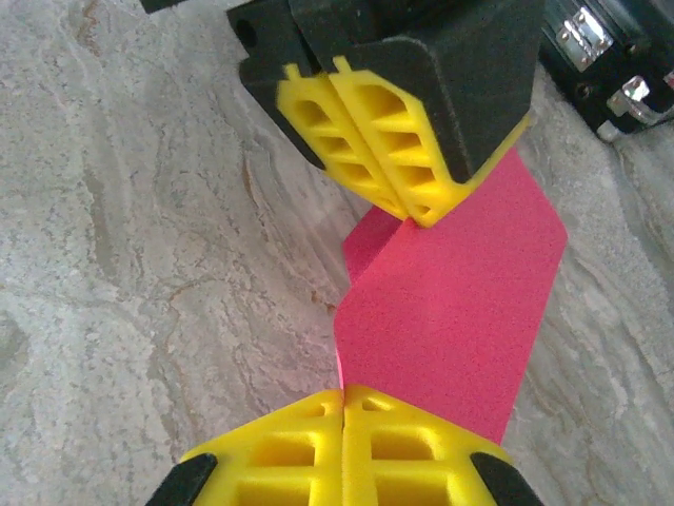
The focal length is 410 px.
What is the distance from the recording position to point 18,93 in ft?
0.51

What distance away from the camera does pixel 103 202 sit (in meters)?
0.15

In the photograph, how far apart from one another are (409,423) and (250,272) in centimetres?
9.8

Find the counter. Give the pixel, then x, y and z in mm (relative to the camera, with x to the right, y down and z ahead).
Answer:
(126, 233), at (-76, -7, 147)

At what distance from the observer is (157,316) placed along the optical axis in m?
0.14

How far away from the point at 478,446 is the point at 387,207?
76 millimetres

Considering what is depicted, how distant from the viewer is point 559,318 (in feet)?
0.65

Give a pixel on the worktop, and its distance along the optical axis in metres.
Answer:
(137, 211), 0.151 metres

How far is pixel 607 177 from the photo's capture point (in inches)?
10.29

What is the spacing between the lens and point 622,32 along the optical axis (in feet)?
0.79

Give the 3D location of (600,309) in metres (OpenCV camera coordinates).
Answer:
(0.136, 0.029, 0.211)

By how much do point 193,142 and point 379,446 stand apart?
0.473ft

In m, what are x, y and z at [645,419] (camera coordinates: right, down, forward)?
(0.144, 0.078, 0.191)

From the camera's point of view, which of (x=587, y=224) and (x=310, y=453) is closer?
(x=310, y=453)

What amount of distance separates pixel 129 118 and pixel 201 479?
0.15 m

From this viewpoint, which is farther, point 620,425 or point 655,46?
point 655,46

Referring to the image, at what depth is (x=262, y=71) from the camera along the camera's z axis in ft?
0.32

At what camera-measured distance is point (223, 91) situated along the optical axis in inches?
7.37
